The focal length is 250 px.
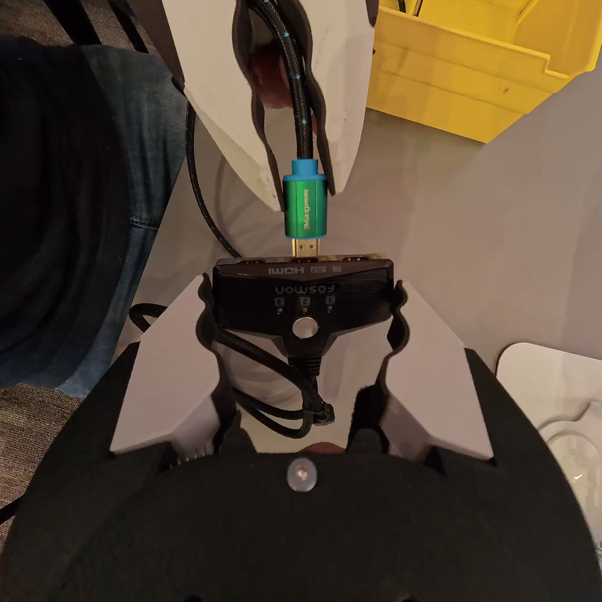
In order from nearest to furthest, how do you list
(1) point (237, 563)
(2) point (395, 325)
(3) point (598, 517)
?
(1) point (237, 563)
(2) point (395, 325)
(3) point (598, 517)

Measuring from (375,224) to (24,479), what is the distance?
4.677 ft

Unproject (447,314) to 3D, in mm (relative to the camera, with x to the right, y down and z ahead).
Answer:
(164, 16, 284)

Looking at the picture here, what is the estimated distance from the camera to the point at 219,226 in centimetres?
28.8

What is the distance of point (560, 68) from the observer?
0.741ft

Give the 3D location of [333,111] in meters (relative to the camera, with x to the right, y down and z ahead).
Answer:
(0.012, -0.071, 0.095)

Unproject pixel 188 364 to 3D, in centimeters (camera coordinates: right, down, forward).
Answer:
(-3.5, 1.9, 7.8)

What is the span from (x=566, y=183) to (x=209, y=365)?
0.440 metres

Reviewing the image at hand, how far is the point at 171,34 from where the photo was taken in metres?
0.090

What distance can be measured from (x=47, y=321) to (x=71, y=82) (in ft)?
0.867

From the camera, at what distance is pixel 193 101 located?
0.096 meters

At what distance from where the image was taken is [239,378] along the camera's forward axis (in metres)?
0.272

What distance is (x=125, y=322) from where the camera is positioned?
27.5 cm

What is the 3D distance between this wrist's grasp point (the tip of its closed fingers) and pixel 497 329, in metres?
0.260

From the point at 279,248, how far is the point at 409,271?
151mm

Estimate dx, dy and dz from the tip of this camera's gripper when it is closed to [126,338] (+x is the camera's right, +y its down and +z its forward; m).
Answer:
(-0.190, 0.056, 0.121)

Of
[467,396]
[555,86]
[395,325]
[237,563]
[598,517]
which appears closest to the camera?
[237,563]

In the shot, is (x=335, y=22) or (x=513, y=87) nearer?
(x=335, y=22)

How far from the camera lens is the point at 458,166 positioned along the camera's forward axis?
11.83 inches

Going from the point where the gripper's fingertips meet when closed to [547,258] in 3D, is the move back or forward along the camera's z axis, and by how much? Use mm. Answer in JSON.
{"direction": "forward", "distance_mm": 139}

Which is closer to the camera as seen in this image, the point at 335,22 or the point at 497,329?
the point at 335,22

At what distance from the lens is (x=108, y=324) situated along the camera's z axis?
0.307 metres

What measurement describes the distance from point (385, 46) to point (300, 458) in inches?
12.80

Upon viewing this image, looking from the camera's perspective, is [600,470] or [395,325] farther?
[600,470]

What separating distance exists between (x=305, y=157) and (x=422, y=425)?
0.103 metres

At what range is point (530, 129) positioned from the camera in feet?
1.007

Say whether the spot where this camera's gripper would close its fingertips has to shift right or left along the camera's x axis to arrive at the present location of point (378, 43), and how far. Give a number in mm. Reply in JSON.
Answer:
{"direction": "right", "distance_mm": 69}
